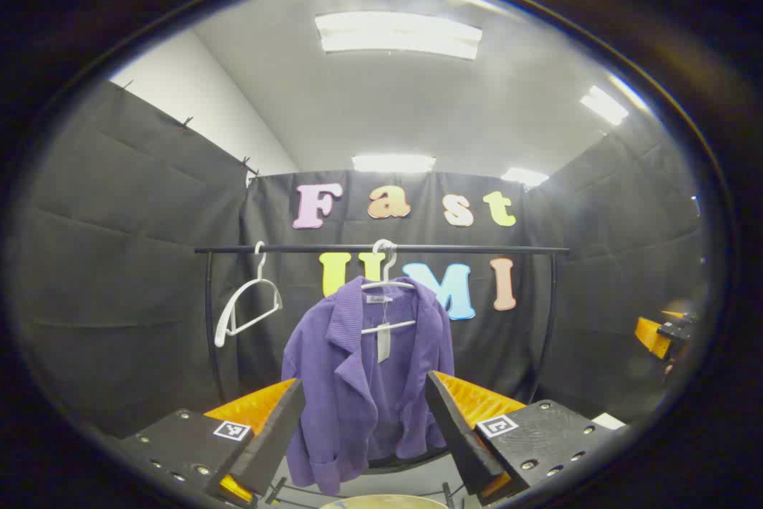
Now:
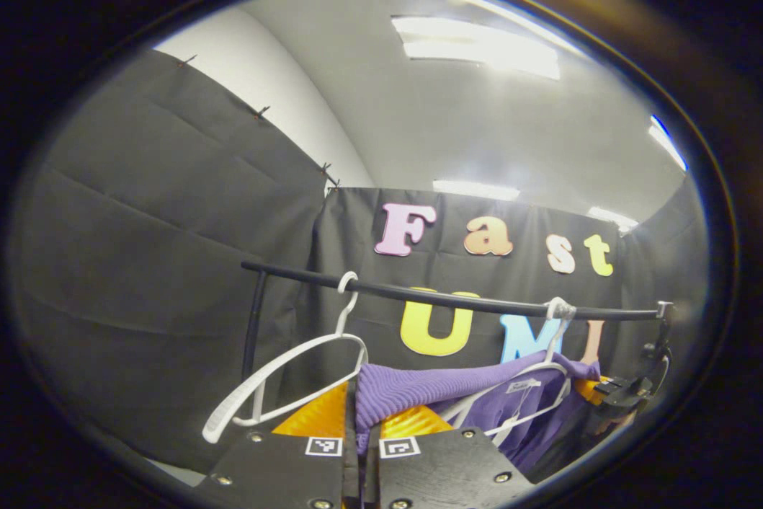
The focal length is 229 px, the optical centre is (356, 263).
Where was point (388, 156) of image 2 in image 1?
[303, 138]
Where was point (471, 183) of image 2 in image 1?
[385, 154]
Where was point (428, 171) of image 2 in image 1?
[342, 147]
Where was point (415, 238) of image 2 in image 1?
[325, 211]
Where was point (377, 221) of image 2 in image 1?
[293, 202]
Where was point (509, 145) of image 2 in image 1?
[419, 118]
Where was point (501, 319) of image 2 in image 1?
[404, 268]
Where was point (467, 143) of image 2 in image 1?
[377, 120]
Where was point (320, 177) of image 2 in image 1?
[242, 170]
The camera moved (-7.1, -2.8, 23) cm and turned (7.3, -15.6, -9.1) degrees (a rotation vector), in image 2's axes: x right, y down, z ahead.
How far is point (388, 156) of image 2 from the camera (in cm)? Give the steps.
In image 1: (303, 138)
Lens distortion: too large to triangulate
Estimated depth ≈ 227.3 cm
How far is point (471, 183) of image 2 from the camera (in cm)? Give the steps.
In image 1: (385, 154)
Lens distortion: too large to triangulate
Estimated depth ≈ 237.6 cm
